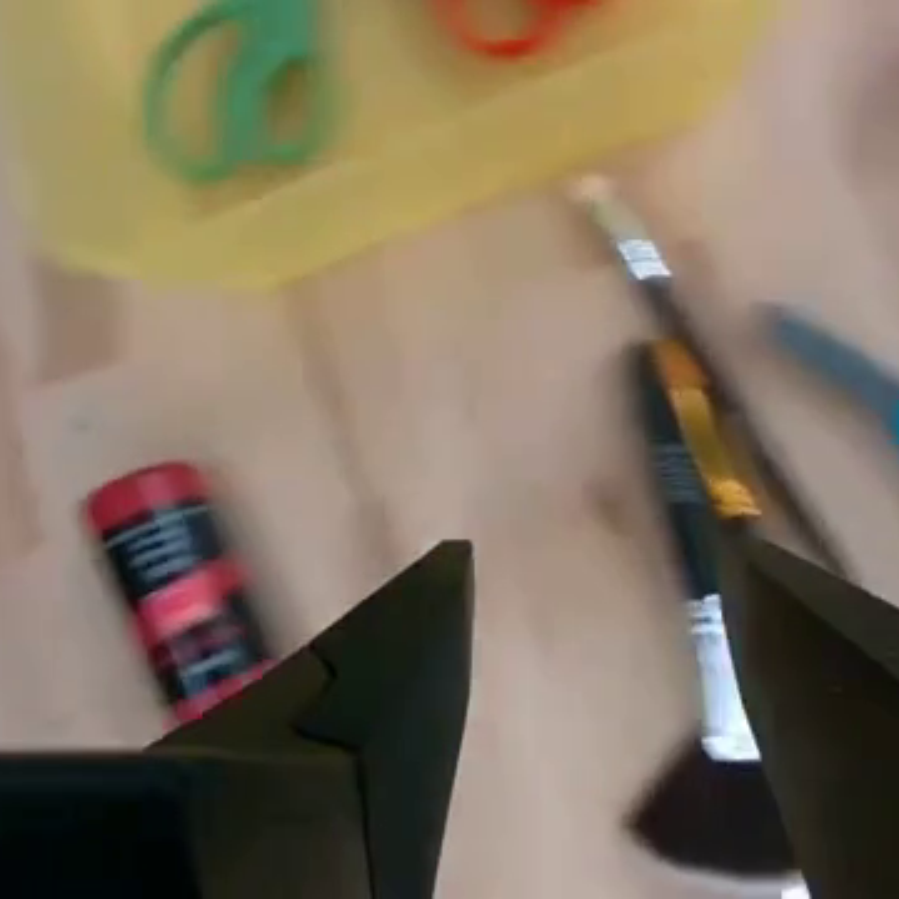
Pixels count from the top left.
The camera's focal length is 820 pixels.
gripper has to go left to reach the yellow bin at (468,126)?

yes

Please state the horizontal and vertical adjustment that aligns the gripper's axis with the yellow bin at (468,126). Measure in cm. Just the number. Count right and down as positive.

-2.7, -5.8

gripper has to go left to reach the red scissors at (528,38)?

yes

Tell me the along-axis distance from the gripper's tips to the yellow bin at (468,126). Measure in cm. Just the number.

10.4

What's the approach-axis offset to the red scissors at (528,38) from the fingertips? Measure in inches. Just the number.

6.7

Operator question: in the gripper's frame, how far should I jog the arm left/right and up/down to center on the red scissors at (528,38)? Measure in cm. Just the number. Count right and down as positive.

-1.4, -8.4

